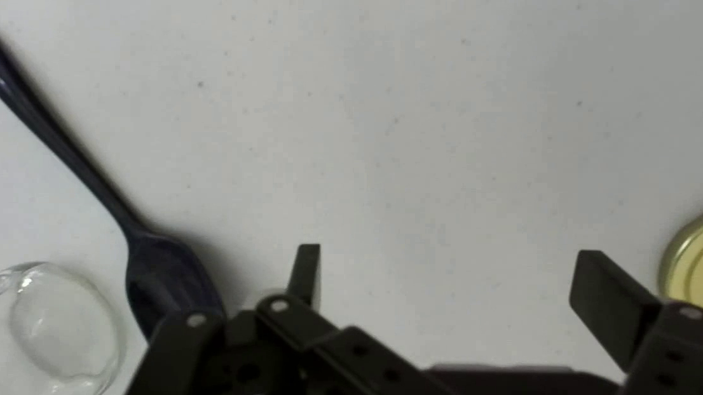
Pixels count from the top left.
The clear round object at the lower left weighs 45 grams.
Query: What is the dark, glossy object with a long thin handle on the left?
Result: It is a spoon.
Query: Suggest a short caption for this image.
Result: Open gripper over a pale tabletop
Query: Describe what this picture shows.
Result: A robot gripper's dark jaws are open above a pale speckled surface, with a dark spoon and a clear round object on the left and a round gold-coloured object at the right edge.
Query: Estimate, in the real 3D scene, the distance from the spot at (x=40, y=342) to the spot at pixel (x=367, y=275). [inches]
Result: roughly 6.9 inches
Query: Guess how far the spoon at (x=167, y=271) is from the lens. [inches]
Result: It's about 8.8 inches away.
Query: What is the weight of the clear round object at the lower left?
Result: 45 grams
